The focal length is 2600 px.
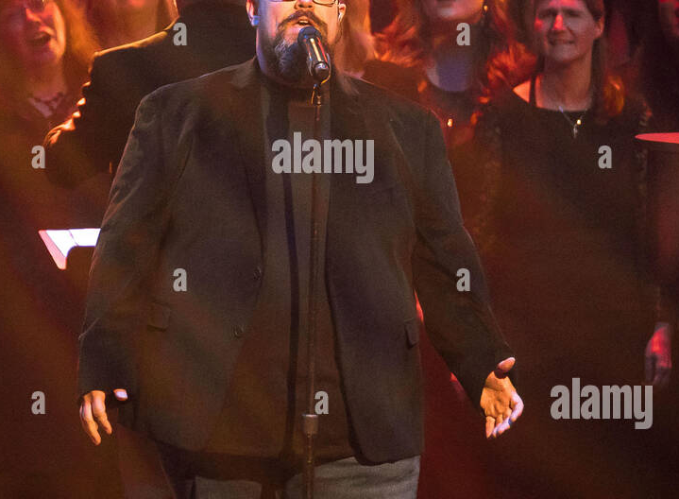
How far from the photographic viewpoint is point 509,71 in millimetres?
9619

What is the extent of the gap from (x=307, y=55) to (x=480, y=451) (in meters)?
3.70

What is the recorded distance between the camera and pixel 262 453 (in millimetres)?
6321

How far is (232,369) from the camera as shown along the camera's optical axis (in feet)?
20.9

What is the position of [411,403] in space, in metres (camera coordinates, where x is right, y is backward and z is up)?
(0.18, -6.58, -0.39)

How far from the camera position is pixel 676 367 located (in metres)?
9.62

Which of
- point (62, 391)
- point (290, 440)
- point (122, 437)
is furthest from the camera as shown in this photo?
point (62, 391)

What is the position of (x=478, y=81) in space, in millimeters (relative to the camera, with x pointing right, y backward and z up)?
(514, -9619, 620)

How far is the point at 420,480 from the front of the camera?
31.5ft

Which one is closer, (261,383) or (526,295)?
(261,383)

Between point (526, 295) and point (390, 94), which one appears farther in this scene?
point (526, 295)

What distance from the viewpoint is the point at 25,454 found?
952 centimetres

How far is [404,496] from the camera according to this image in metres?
6.56

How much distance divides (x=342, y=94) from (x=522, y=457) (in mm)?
3101

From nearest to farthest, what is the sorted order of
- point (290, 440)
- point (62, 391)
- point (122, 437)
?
point (290, 440) < point (122, 437) < point (62, 391)

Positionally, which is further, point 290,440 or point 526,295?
point 526,295

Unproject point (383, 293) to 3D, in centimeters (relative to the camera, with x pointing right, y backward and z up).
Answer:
(11, -651, -11)

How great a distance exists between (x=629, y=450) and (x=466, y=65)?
1542mm

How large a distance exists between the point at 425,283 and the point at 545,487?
2.90m

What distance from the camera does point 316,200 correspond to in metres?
6.24

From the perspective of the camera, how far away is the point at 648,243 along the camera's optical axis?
8.07 metres

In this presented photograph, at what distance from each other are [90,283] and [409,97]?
10.6 ft

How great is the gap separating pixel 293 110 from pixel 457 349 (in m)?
0.75
